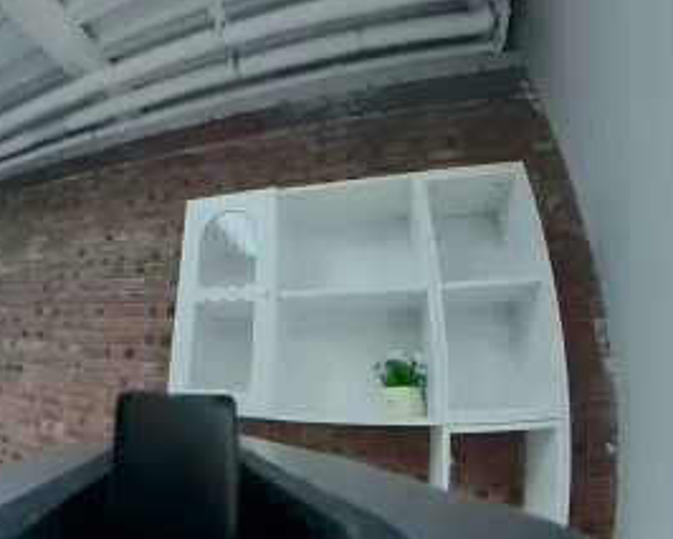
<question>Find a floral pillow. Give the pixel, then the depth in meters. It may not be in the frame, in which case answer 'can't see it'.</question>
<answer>can't see it</answer>
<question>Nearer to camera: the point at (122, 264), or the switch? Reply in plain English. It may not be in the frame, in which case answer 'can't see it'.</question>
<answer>can't see it</answer>
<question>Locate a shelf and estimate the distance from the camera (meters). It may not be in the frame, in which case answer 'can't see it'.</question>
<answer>(373, 309), 1.20 m</answer>
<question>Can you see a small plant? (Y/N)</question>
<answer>Y</answer>
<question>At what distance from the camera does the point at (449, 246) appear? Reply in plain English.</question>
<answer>That's 1.31 m.</answer>
